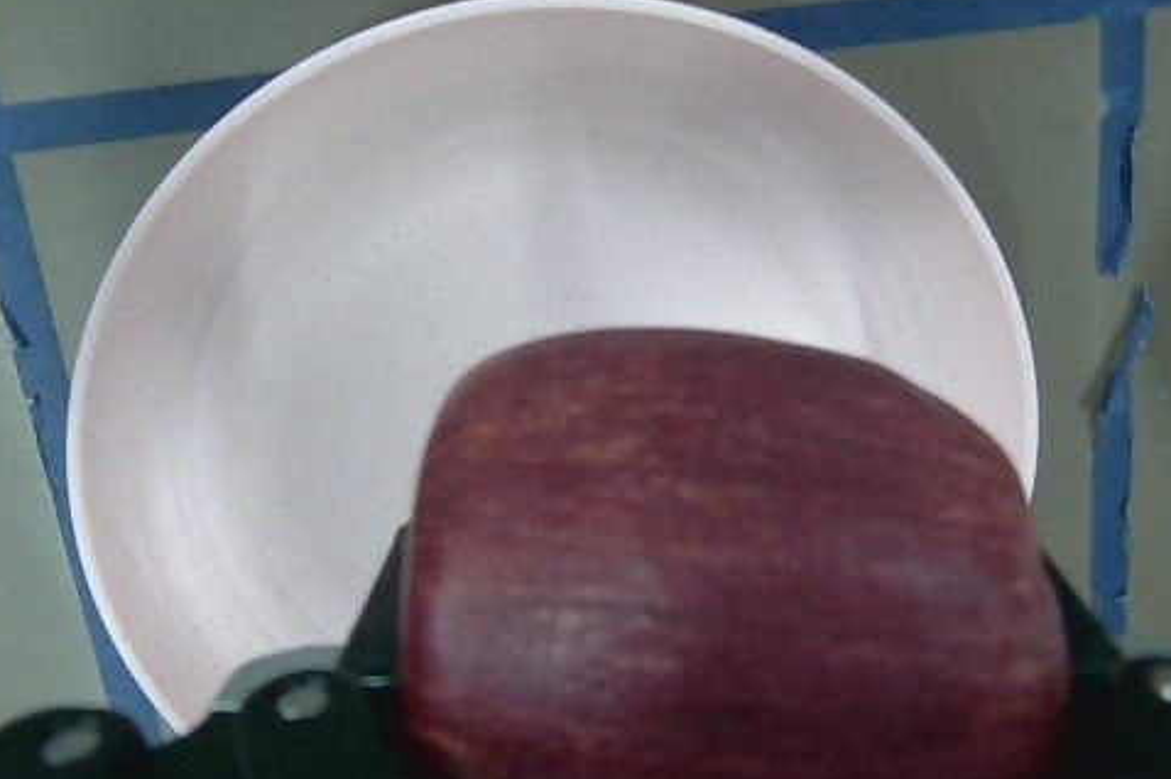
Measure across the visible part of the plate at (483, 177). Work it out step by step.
Real size ~ 18.1 cm
Opposite edges: (69, 438), (957, 183)
Apparent size = sqrt((957 - 69)**2 + (438 - 183)**2) = 924 px
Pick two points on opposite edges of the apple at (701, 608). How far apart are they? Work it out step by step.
Real size ~ 6.6 cm
Opposite edges: (402, 608), (1057, 608)
Apparent size = 1057 - 402 = 655 px
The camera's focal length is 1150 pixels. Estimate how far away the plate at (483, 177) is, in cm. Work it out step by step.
Depth = focal length * real size / apparent size = 1150 * 18.1 / 924 = 22.5 cm
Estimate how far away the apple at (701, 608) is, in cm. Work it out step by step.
Depth = focal length * real size / apparent size = 1150 * 6.6 / 655 = 11.6 cm
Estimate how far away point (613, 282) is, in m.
0.250
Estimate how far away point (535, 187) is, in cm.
24.2
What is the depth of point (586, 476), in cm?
11.4
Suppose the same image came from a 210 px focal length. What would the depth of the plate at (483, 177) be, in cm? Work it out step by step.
Depth = focal length * real size / apparent size = 210 * 18.1 / 924 = 4.1 cm
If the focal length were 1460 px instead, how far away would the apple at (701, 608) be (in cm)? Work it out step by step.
Depth = focal length * real size / apparent size = 1460 * 6.6 / 655 = 14.7 cm
